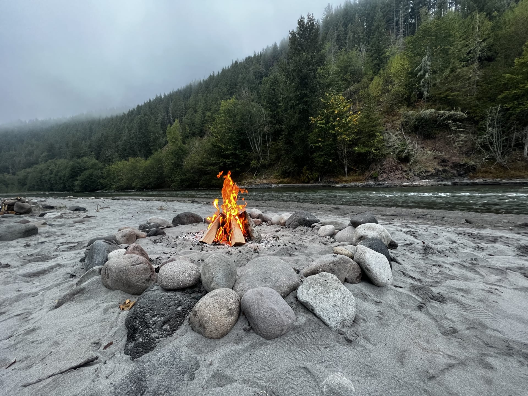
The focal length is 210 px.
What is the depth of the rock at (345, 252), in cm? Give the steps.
Edge pixels: (333, 248), (354, 254)
True span ≈ 36.8 cm
Apparent span = √((354 - 333)² + (254 - 248)²) = 22 px
Depth = focal length · true span / apparent span = 210 · 36.8 / 22 = 351.3 cm
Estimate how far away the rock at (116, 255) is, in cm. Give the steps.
Edge pixels: (107, 256), (125, 250)
True span ≈ 34.9 cm
Apparent span = √((125 - 107)² + (256 - 250)²) = 19 px
Depth = focal length · true span / apparent span = 210 · 34.9 / 19 = 385.7 cm
